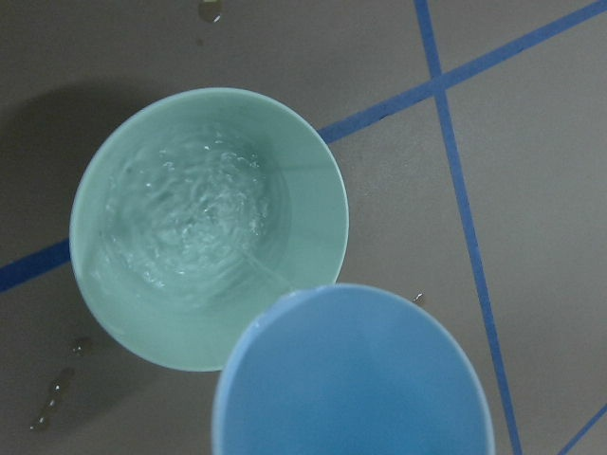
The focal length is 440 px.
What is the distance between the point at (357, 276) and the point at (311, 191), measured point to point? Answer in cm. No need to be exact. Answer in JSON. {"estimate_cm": 8}
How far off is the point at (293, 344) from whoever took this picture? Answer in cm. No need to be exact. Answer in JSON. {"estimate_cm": 16}
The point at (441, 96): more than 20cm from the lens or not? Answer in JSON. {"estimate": true}
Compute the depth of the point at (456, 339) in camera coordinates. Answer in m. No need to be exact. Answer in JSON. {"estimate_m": 0.33}
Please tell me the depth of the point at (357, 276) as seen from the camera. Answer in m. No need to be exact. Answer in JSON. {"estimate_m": 0.28}
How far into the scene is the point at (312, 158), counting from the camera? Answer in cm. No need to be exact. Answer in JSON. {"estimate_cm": 20}
